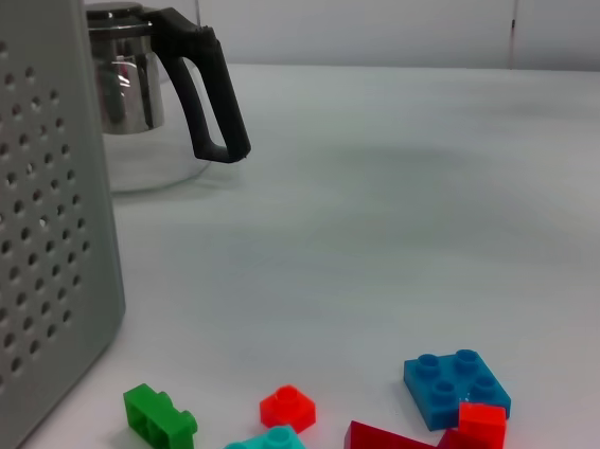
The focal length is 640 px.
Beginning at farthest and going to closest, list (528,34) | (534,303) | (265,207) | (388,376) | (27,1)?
(528,34)
(265,207)
(534,303)
(388,376)
(27,1)

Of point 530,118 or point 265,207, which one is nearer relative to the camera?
point 265,207

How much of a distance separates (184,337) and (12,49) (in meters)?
0.151

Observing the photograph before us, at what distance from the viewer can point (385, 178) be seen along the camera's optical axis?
475 mm

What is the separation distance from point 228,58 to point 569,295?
643 millimetres

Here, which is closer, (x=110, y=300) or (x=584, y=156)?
(x=110, y=300)

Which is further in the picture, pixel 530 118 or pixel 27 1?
pixel 530 118

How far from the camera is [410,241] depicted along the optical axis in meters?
0.382

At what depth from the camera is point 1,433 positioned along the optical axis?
0.723ft

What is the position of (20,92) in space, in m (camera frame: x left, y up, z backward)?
(0.093, 0.044, -0.215)

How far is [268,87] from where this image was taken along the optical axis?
0.736m

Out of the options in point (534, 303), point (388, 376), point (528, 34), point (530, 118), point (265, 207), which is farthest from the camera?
point (528, 34)

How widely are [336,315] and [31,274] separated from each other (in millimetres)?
146

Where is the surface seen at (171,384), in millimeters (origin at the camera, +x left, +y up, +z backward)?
(55, -68, -274)

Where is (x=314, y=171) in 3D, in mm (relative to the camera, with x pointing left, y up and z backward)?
(-11, 41, -495)

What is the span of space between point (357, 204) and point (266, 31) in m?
0.477

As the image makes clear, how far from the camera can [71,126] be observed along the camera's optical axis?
0.243 m

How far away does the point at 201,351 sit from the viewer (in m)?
0.295

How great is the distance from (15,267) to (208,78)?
238mm

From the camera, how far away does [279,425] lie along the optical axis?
241 mm

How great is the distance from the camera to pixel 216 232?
405 millimetres

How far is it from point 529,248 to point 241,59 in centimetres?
58.5

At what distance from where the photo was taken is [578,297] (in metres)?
0.322
